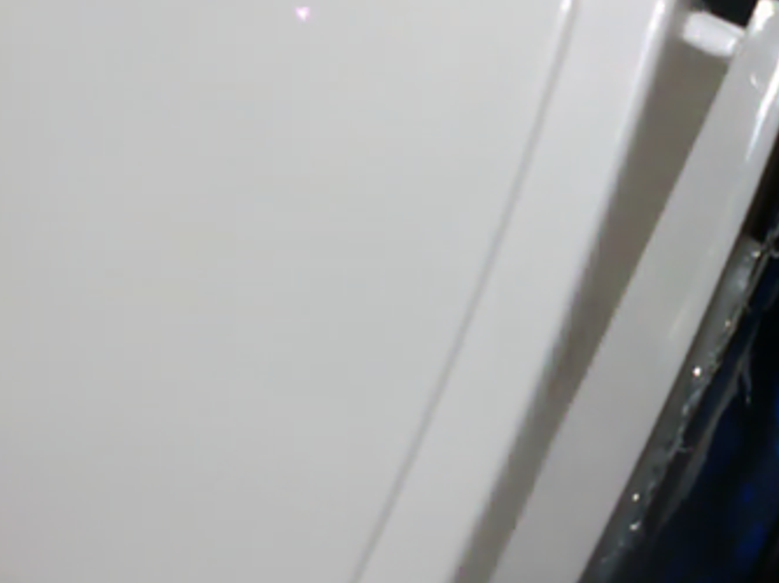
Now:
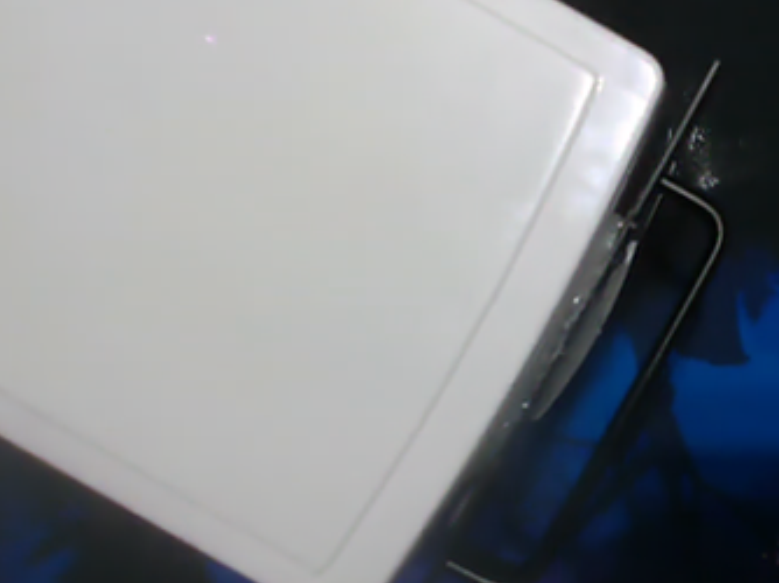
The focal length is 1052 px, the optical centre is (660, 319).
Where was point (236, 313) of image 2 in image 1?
[91, 384]
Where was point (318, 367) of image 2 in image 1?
[193, 456]
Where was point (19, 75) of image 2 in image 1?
out of view
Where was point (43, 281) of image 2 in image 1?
out of view
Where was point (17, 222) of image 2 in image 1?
out of view
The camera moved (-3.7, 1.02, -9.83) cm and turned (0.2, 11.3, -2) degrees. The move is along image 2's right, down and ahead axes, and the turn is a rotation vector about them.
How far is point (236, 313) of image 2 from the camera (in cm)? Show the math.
Same point in image 1: (91, 384)
Lens distortion: small
Without the rotation = (91, 384) rotated by (-0.2, -11.3, 2) degrees = (-216, 371)
Shift in x = -216 - 236 = -452 px
Pixels from centre = -216 - 660 = -876 px
Depth = (focal length * move right - pixels from centre * move ahead) / shift = (1052 * (-3.7) - (-876) * (-9.83)) / (-452) = (-3892.4 - 8611.08) / (-452) = -12503.48 / (-452) = 27.7 cm
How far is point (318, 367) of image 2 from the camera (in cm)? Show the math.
Same point in image 1: (193, 456)
Lens distortion: small
Without the rotation = (193, 456) rotated by (-0.2, -11.3, 2) degrees = (-89, 454)
Shift in x = -89 - 318 = -407 px
Pixels from centre = -89 - 660 = -749 px
Depth = (focal length * move right - pixels from centre * move ahead) / shift = (1052 * (-3.7) - (-749) * (-9.83)) / (-407) = (-3892.4 - 7362.67) / (-407) = -11255.07 / (-407) = 27.7 cm
